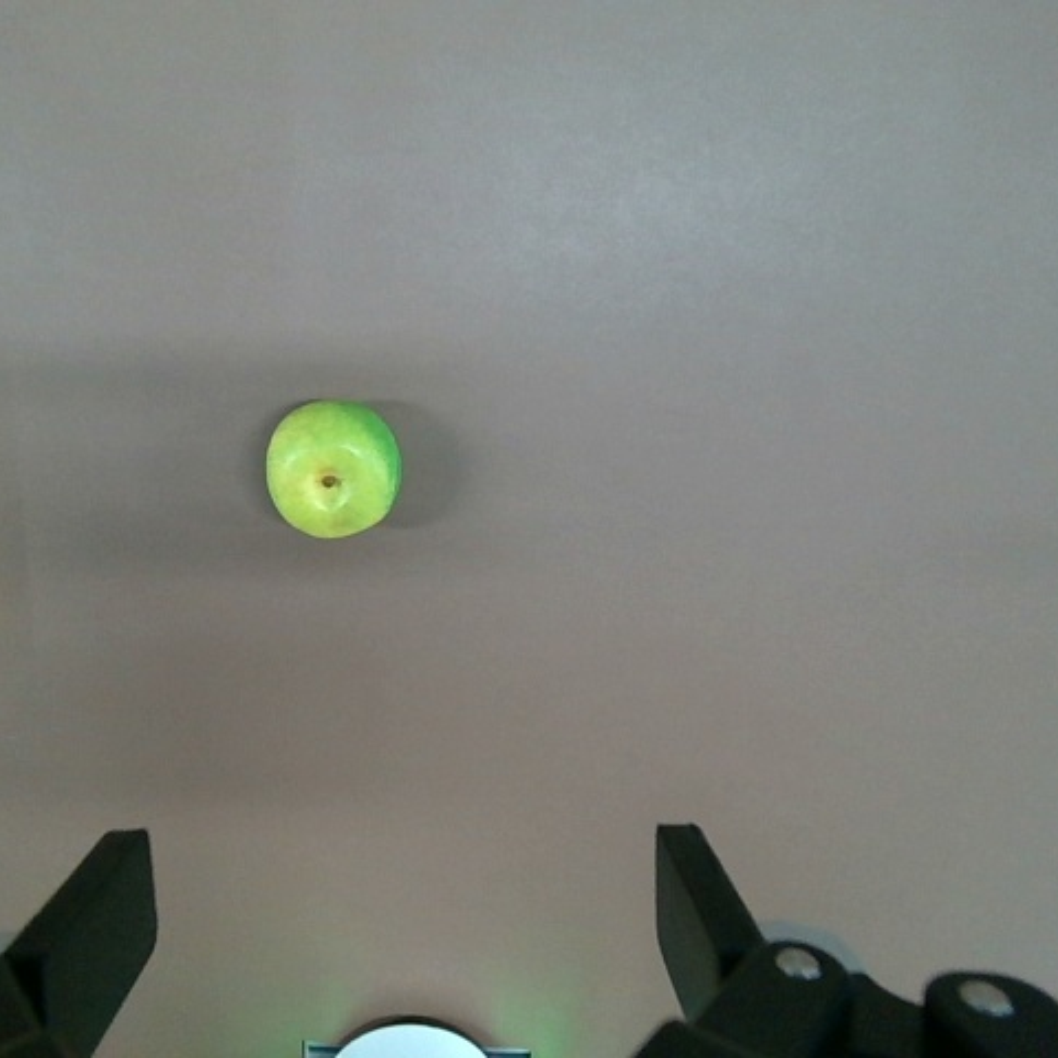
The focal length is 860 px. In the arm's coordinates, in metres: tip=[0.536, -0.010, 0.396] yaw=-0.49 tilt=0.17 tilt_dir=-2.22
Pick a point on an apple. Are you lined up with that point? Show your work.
Apple: pixel (331, 457)
Where the gripper would land: (454, 449)
Gap right in the picture ≈ -0.067 m
Gap up in the picture ≈ 0.009 m
Picture right, in the arm's axes = (cos(yaw), sin(yaw)) = (cos(-0.49), sin(-0.49)) = (0.882, -0.471)
Picture up, in the arm's axes = (-sin(yaw), cos(yaw)) = (0.471, 0.882)
Move = gap right × picture right + gap up × picture up = -0.067 × (0.882, -0.471) + 0.009 × (0.471, 0.882) = (-0.055, 0.039) m
New position = tip + move = (0.536, -0.010) + (-0.055, 0.039) = (0.481, 0.029) m
Length of the move = √((-0.055)² + 0.039²) = 0.067 m
Lined up (within 0.02 m)? 0.067 ≥ 0.02, so no
